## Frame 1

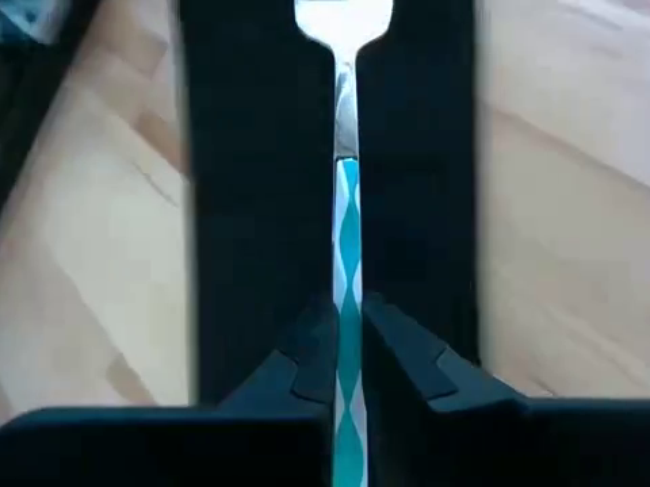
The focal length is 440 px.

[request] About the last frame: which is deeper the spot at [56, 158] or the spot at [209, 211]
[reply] the spot at [56, 158]
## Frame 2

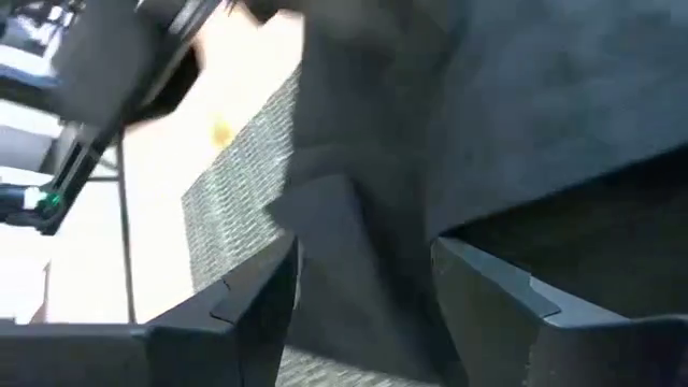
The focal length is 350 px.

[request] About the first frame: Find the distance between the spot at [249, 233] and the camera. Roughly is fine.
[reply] 181 millimetres
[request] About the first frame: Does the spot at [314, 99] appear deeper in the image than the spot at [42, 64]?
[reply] no
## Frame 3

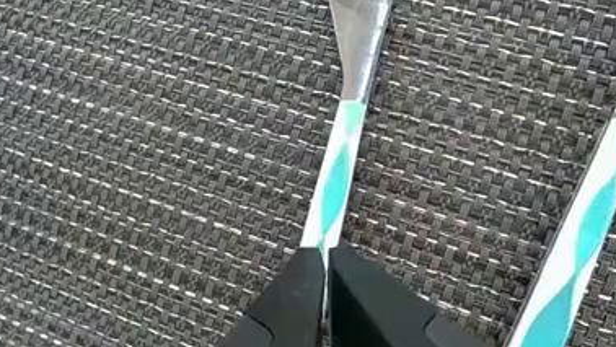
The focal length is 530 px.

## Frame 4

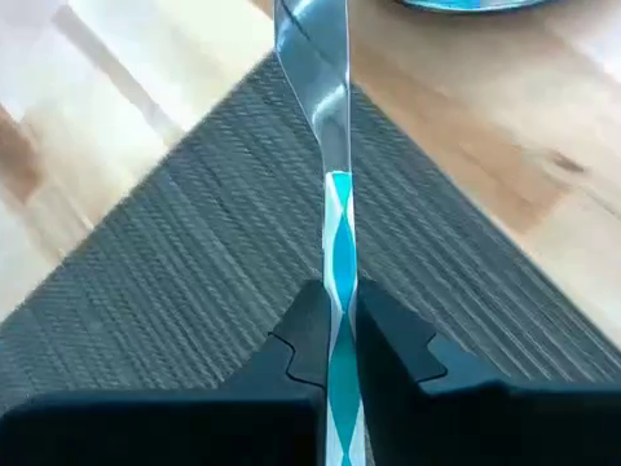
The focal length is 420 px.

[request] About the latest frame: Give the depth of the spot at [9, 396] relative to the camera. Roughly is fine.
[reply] 297 millimetres
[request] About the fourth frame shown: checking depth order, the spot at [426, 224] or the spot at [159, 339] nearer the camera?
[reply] the spot at [426, 224]
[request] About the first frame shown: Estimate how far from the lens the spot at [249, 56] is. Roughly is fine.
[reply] 185 millimetres
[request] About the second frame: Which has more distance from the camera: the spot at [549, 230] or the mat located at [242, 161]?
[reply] the mat located at [242, 161]
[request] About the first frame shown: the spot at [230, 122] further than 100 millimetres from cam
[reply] yes
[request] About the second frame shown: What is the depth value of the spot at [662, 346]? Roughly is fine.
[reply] 39 millimetres
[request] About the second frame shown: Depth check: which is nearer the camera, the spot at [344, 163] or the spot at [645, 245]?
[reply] the spot at [645, 245]
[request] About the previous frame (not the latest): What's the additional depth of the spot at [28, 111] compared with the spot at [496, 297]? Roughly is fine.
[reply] 28 millimetres
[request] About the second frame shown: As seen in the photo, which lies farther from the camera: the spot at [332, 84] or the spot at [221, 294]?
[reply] the spot at [332, 84]
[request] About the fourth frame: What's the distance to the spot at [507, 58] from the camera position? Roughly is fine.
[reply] 231 millimetres
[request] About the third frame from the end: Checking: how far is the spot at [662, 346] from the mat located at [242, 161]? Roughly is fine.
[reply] 258 millimetres
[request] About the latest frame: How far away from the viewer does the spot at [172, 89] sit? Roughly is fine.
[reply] 286 millimetres
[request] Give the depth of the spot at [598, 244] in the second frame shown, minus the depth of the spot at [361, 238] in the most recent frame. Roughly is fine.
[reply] -123 millimetres
